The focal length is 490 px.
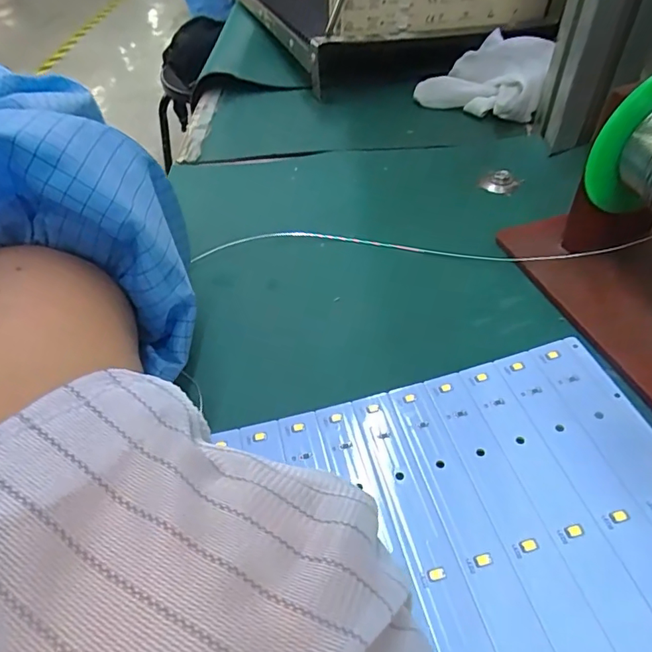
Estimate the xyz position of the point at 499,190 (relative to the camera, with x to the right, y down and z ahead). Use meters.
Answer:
(0.111, -0.087, 0.315)

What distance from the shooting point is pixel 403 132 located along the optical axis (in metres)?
0.369

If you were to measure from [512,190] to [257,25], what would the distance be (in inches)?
14.72

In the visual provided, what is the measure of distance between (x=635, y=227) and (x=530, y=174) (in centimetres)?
9.8

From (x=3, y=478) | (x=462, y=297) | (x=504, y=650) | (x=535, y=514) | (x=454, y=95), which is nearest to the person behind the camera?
(x=3, y=478)

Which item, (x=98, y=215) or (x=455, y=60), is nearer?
(x=98, y=215)

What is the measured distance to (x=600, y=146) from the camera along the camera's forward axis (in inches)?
8.59

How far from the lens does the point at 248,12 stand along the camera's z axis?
1.785 ft

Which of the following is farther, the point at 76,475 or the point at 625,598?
the point at 625,598

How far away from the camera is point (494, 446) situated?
17.8cm

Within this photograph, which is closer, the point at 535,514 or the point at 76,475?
the point at 76,475

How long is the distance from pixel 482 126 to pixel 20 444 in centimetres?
36.5

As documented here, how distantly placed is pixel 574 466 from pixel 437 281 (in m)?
0.132

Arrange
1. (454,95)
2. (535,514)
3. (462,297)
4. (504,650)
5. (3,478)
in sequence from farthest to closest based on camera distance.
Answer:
(454,95), (462,297), (535,514), (504,650), (3,478)

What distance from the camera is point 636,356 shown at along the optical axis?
20.9 cm

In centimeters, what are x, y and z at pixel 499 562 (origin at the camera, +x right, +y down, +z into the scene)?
(5.4, 7.3, 15.2)

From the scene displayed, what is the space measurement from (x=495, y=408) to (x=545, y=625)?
72mm

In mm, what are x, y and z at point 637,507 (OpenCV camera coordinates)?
(99, 57, 155)

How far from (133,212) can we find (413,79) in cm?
34.1

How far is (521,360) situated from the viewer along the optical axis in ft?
0.657

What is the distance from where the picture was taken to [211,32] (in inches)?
41.55

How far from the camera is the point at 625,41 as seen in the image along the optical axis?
29.6 cm

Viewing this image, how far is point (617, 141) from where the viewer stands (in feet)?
0.710
